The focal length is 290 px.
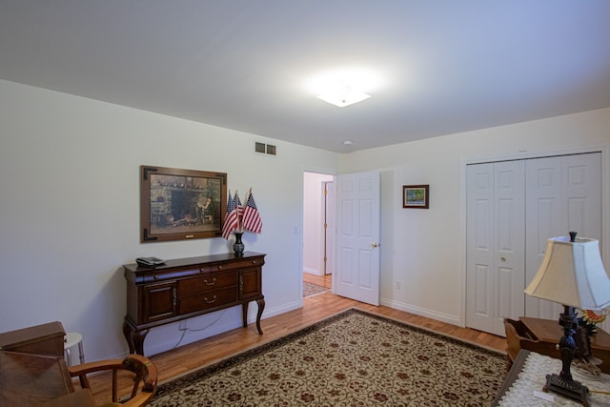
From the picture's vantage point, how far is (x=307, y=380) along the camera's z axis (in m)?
2.49

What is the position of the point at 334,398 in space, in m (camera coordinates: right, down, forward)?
(0.23, 1.53, 2.26)

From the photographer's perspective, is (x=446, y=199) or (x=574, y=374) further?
(x=446, y=199)

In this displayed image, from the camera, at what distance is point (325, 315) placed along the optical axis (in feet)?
13.3

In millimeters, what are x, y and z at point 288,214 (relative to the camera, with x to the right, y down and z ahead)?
(-247, 169, 4277)

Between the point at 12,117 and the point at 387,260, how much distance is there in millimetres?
4495

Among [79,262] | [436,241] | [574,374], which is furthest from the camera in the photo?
[436,241]

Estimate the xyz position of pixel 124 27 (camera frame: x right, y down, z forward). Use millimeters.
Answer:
(-997, -973, 1594)

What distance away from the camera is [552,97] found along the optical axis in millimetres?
2521

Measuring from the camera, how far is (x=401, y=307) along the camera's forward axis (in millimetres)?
4277

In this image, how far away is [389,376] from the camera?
2564mm

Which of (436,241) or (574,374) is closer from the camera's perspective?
(574,374)

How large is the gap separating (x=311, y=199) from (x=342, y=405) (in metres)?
4.83

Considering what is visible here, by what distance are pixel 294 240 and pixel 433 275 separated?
6.60 ft

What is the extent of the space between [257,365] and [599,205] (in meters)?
3.66

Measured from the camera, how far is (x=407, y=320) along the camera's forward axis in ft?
12.7

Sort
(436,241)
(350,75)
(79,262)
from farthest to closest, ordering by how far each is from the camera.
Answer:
(436,241) > (79,262) > (350,75)

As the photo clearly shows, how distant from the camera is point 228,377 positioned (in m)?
2.53

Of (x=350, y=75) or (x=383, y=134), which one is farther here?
(x=383, y=134)

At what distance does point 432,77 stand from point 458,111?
0.93m

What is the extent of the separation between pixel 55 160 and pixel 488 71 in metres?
3.52

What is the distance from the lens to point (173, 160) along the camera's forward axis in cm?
315

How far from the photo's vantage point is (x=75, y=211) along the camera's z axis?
8.43ft
